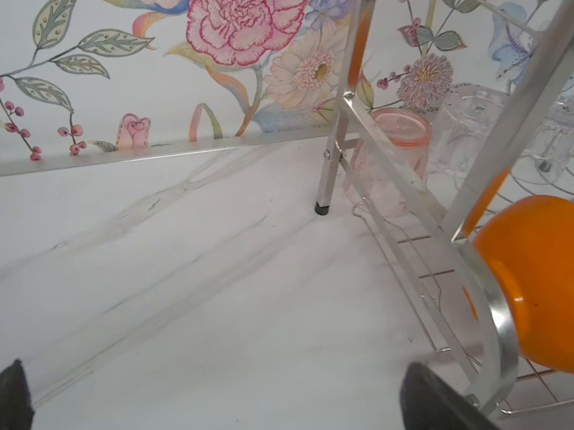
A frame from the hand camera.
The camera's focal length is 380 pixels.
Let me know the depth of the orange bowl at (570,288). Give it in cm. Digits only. 27.3
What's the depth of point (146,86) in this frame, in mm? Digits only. 474
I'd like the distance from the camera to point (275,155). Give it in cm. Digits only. 52.3
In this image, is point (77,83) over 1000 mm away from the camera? no
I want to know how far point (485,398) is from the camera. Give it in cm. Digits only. 25.9
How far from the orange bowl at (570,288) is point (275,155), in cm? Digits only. 33.3
